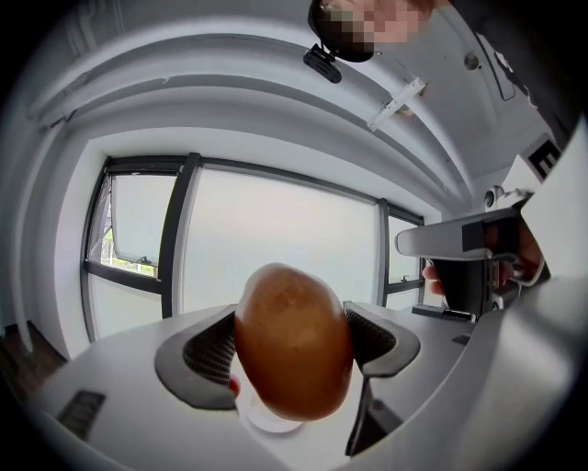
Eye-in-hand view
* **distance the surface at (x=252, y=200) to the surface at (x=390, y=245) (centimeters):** 134.5
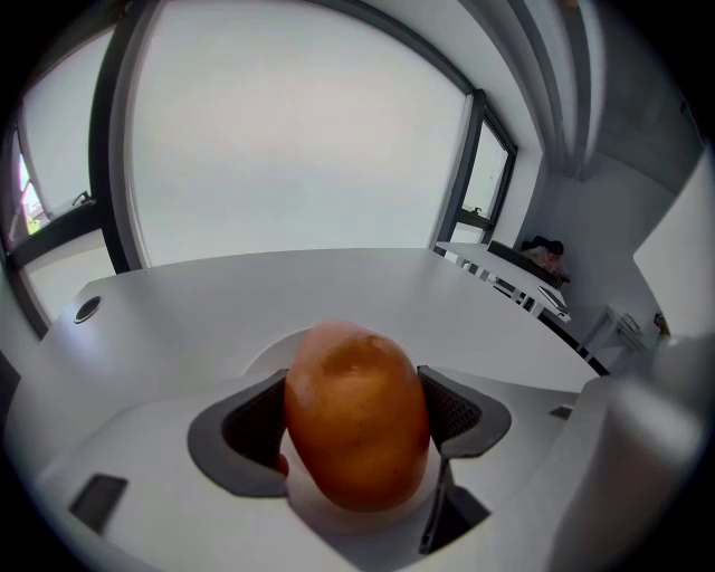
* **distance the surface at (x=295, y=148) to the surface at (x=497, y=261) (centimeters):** 101.0
